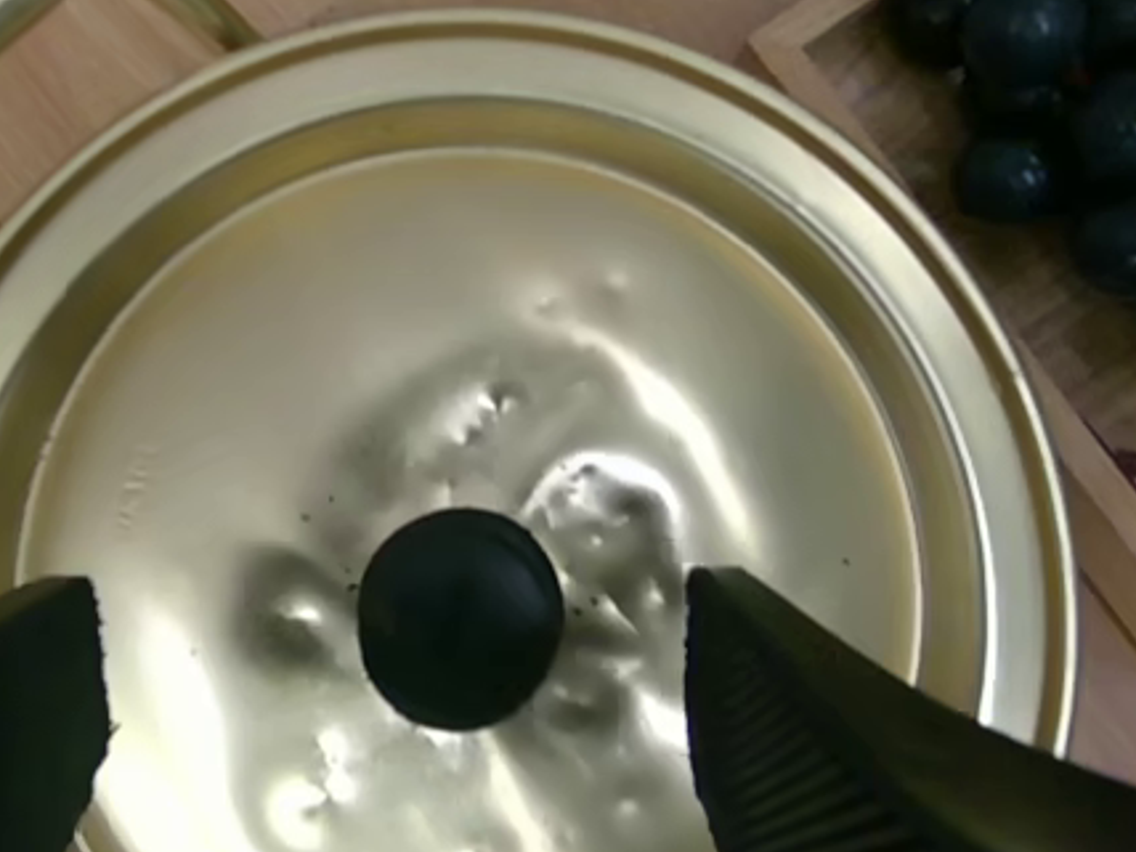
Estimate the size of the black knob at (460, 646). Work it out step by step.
True size ~ 2.7 cm
Endpoints: (460, 508), (460, 731)
Apparent size = 731 - 508 = 223 px
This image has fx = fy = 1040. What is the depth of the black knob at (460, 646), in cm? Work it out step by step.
Depth = focal length * true size / apparent size = 1040 * 2.7 / 223 = 12.6 cm
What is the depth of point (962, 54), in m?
0.205
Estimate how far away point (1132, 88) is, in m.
0.182
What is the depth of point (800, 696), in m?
0.084
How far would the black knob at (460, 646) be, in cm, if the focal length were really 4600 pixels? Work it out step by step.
Depth = focal length * true size / apparent size = 4600 * 2.7 / 223 = 55.7 cm
